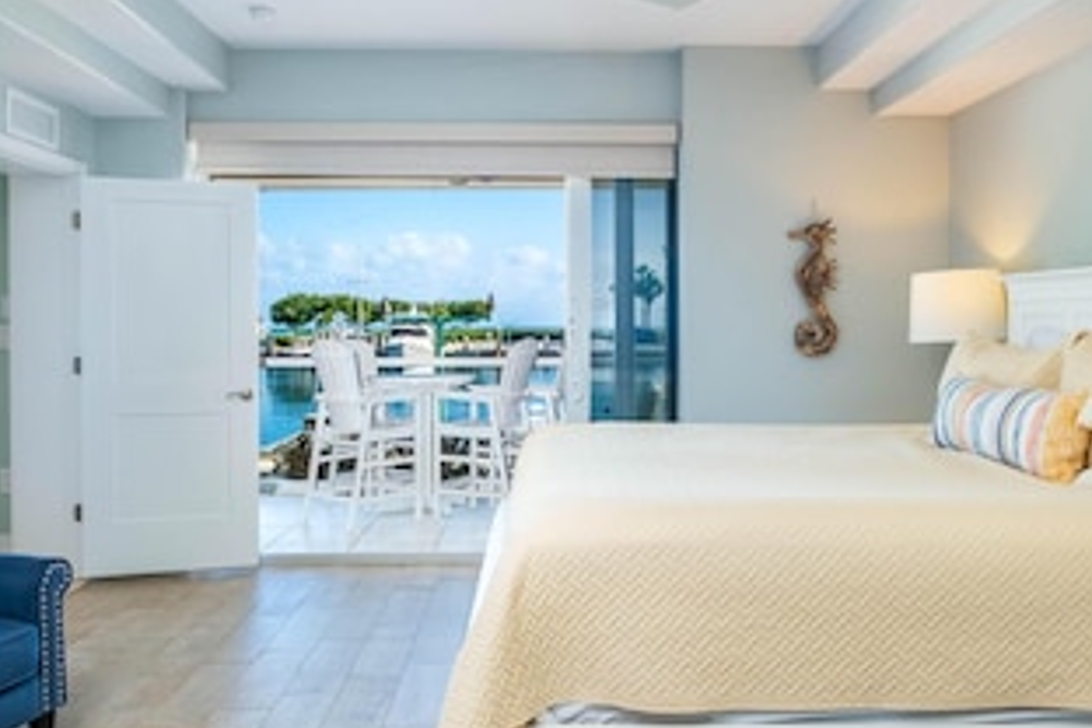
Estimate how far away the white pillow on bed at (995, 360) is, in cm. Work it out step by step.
Opposite edges: (946, 358), (1061, 366)
Real size: about 38.6 cm
Size in pixels = sqrt((1061 - 946)^2 + (366 - 358)^2) = 115 px
Focal length: about 990 px
Depth = focal length * real size / size in pixels = 990 * 38.6 / 115 = 332.3 cm
